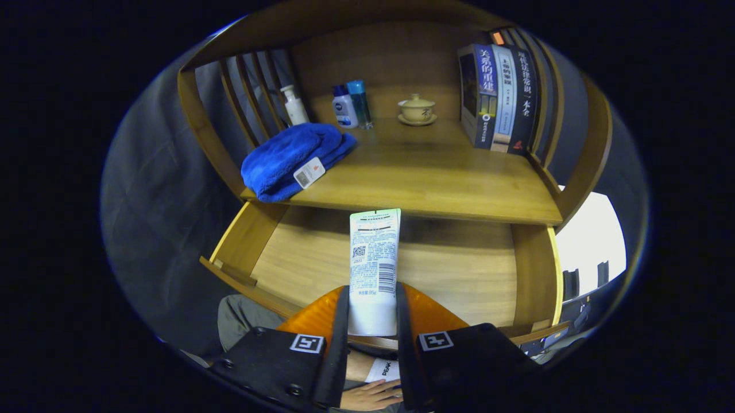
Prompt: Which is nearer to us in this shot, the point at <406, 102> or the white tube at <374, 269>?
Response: white tube at <374, 269>

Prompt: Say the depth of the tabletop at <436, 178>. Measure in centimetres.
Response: 24.5

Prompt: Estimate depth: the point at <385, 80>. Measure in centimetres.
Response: 35.7

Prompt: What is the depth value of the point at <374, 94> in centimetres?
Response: 40.2

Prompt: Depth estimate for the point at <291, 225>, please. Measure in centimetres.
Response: 39.7

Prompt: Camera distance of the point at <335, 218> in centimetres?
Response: 38.9

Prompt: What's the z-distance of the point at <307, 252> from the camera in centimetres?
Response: 34.3

